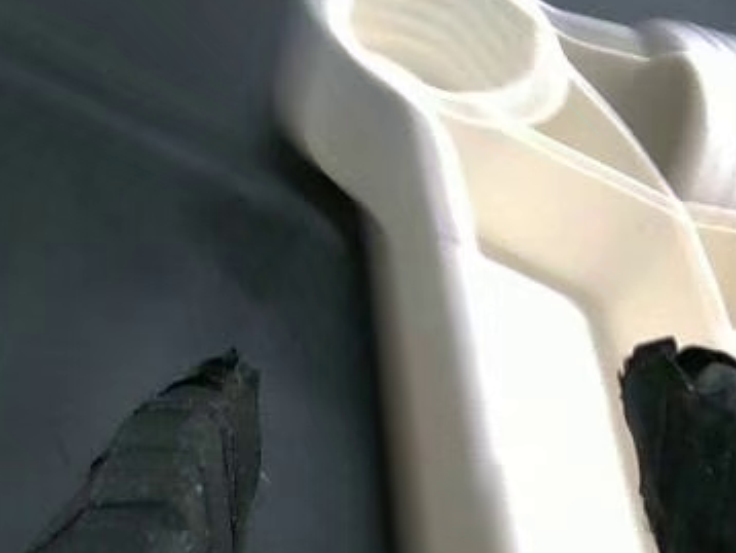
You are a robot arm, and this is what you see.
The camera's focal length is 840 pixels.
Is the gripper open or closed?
The gripper is open, with a wide gap between its two fingers.
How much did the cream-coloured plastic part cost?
The photo can't show what the part cost, so I can't tell.
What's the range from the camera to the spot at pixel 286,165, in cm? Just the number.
18.7
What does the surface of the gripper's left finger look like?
It is dark and rough, with creases or ridges running across it and a ragged tip.
